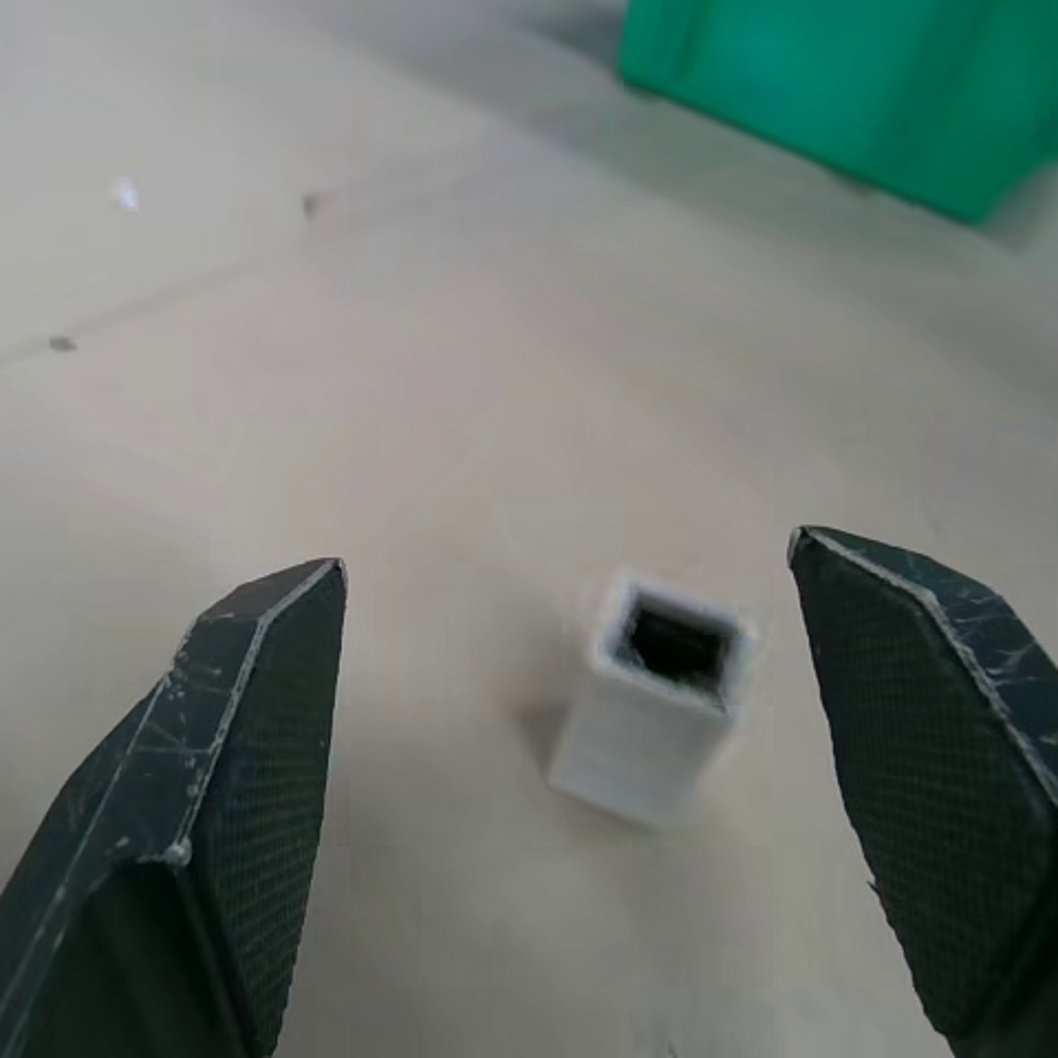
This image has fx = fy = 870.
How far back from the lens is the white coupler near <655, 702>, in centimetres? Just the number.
10.7

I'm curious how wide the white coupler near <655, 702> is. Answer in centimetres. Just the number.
1.9

